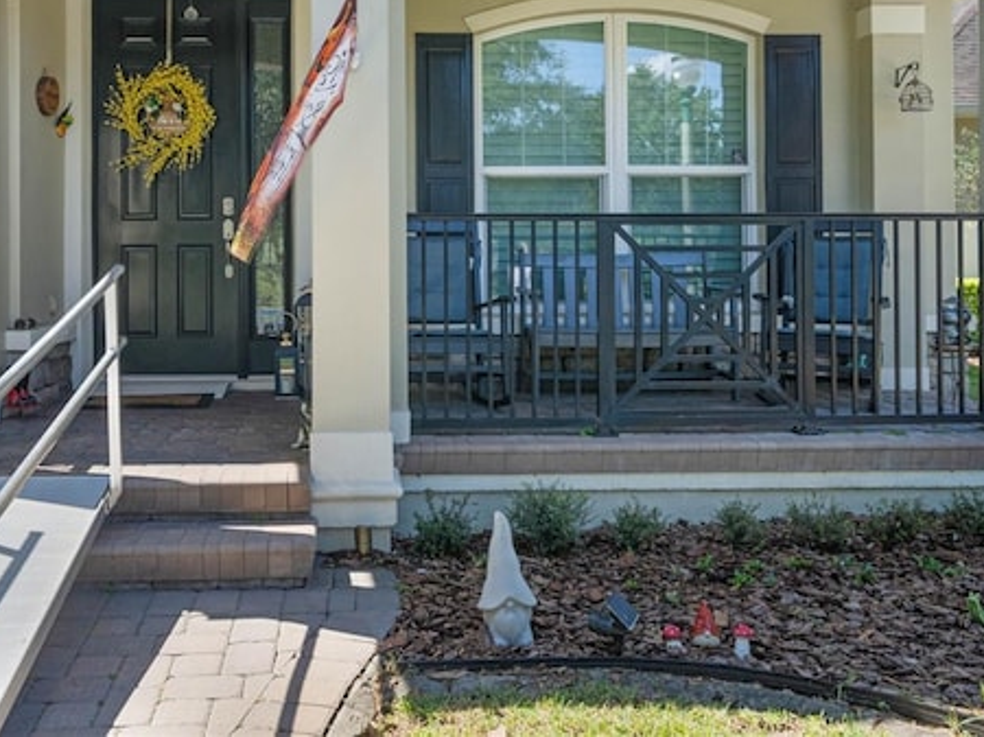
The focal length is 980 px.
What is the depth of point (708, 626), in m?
3.102
